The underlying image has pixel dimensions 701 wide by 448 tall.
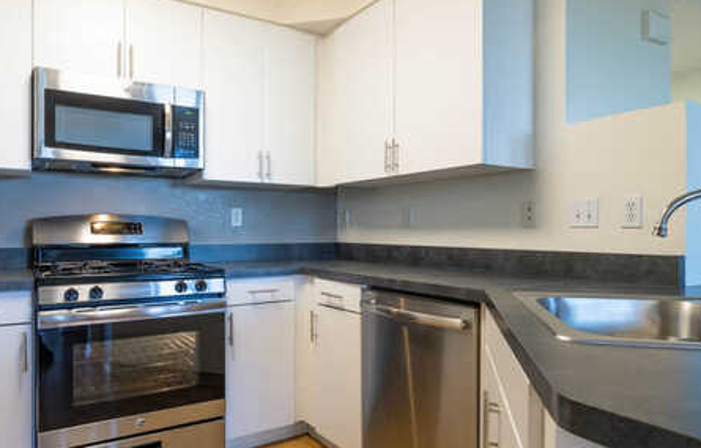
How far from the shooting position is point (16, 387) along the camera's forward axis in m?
1.81

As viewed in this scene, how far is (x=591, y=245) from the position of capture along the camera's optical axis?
2.02 meters

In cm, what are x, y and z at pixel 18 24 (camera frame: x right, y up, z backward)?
(-142, 85, -207)

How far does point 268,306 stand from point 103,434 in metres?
0.92

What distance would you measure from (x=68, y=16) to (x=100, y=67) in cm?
24

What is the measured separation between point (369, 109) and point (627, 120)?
1150 mm

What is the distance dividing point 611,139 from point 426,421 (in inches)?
49.8

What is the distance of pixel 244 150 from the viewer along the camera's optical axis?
2.68 metres

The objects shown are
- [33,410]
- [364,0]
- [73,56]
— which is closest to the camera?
[33,410]

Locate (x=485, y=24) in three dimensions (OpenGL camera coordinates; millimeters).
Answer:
(522, 774, -2022)

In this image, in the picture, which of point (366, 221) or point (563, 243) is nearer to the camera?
point (563, 243)

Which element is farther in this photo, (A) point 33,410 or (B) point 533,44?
(B) point 533,44

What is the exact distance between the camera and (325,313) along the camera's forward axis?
7.84ft

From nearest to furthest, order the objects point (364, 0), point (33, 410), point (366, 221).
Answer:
1. point (33, 410)
2. point (364, 0)
3. point (366, 221)

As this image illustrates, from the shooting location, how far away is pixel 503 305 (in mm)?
1324

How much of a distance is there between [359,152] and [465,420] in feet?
4.81

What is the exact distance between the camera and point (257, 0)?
107 inches

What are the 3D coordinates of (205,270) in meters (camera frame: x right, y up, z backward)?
(-0.67, -0.22, -2.26)

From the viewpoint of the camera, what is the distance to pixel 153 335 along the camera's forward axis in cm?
207

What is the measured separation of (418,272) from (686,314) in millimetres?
1080

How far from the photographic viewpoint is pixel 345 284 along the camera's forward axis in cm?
225

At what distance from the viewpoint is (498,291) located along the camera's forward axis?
5.18 ft
